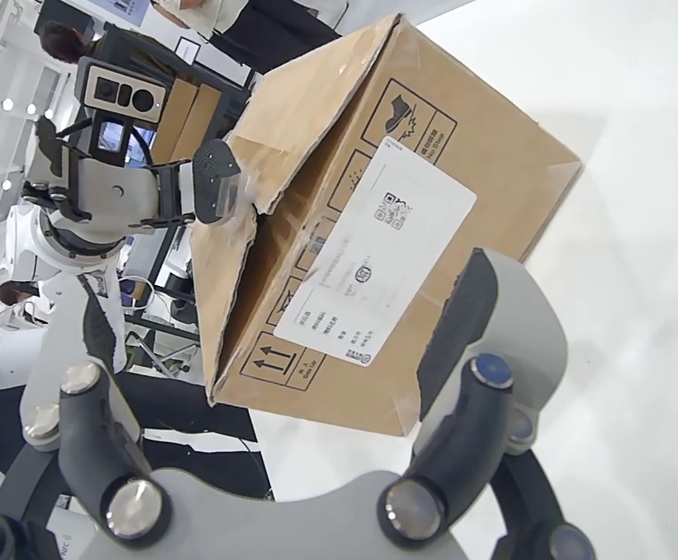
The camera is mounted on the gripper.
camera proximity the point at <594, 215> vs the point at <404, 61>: point at <404, 61>
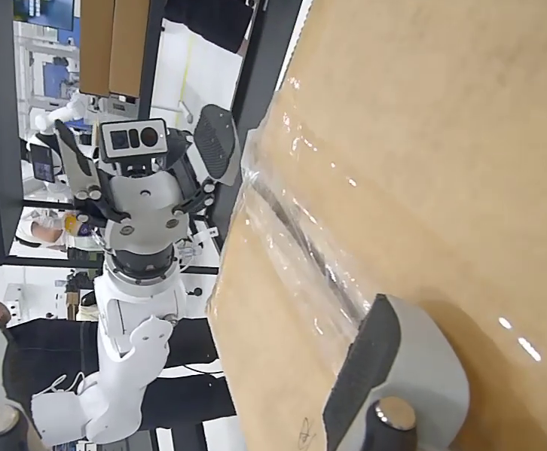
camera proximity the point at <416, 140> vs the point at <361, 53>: point at <416, 140>
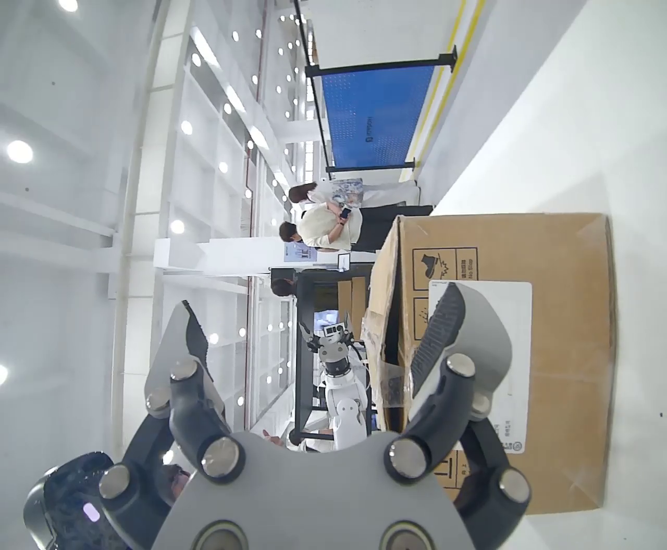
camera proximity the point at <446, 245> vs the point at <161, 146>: point at <446, 245>
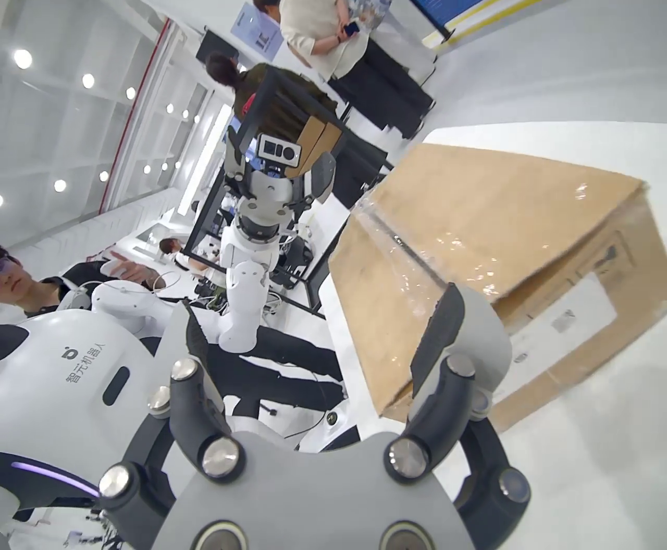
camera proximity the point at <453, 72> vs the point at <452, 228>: point at <452, 228>
